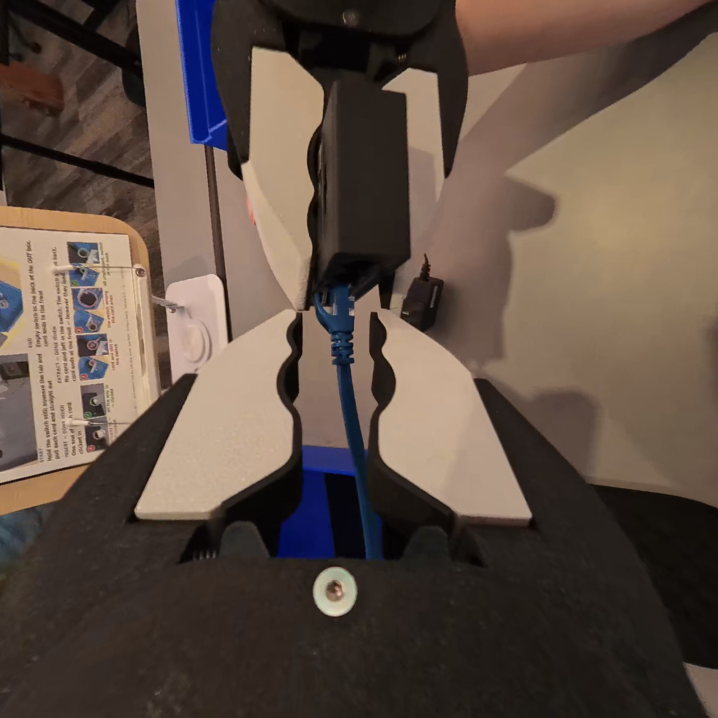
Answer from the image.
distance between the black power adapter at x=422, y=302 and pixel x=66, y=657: 36 centimeters
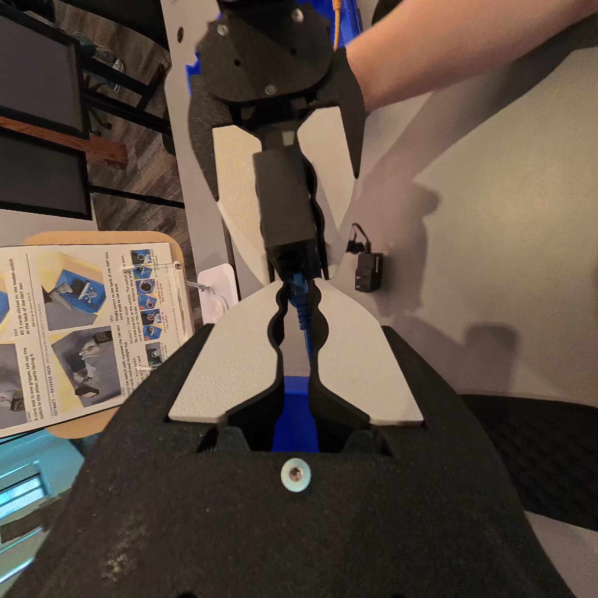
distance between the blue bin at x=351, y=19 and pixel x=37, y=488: 746 centimeters
